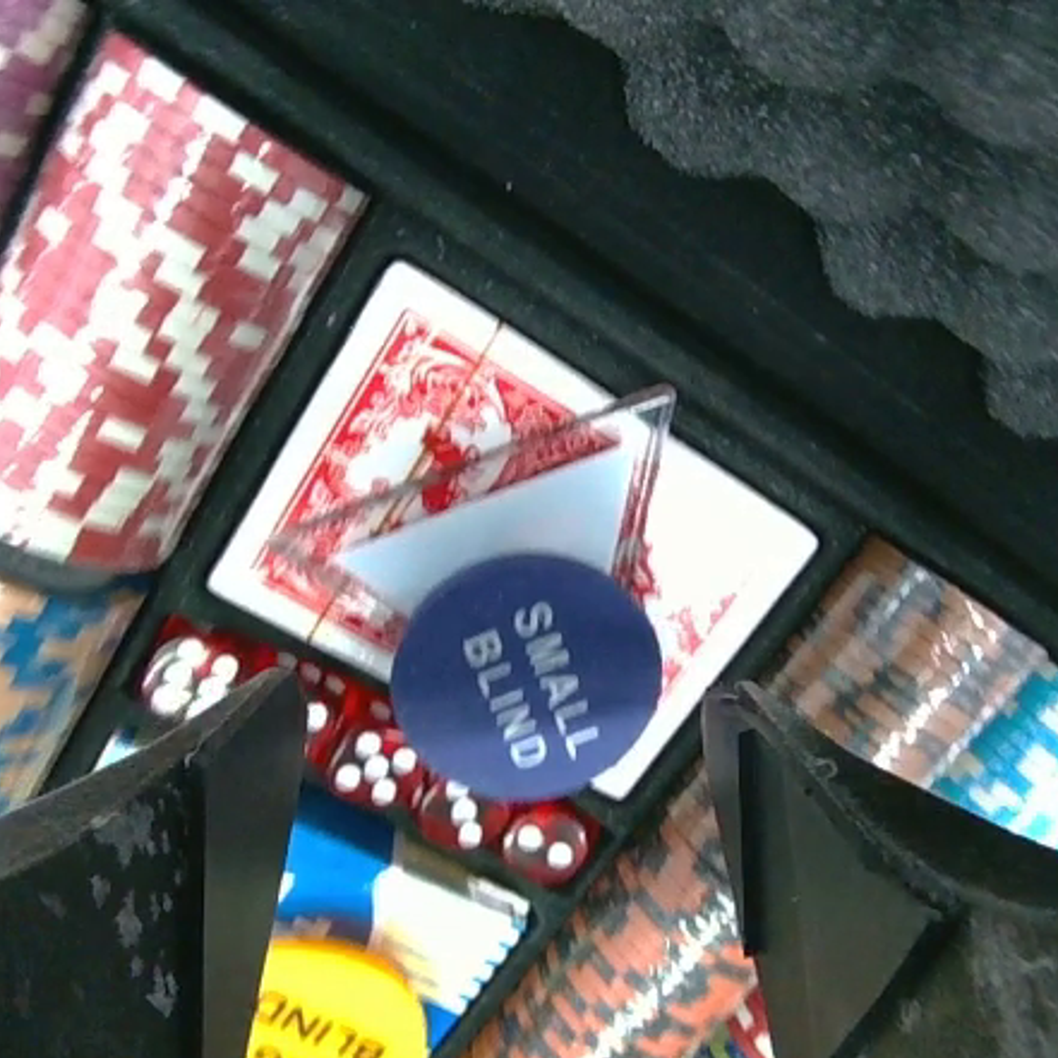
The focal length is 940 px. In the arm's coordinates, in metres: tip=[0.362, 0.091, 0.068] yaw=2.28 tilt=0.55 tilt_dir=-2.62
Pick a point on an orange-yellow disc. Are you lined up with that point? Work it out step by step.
Orange-yellow disc: at (337, 1037)
Where the gripper would land: (501, 666)
Gap right in the image ~ -0.035 m
Gap up in the image ~ -0.077 m
Image right, in the arm's axes = (cos(yaw), sin(yaw)) = (cos(2.28), sin(2.28)) = (-0.651, 0.759)
Image up, in the arm's axes = (-sin(yaw), cos(yaw)) = (-0.759, -0.651)
Move = gap right * image right + gap up * image up = -0.035 * (-0.651, 0.759) + (-0.077) * (-0.759, -0.651) = (0.081, 0.024) m
Target = tip + move = (0.362, 0.091) + (0.081, 0.024) = (0.443, 0.115) m
Distance to move = sqrt(0.081**2 + 0.024**2) = 0.084 m
Lined up (within 0.02 m)? 0.084 >= 0.02, so no
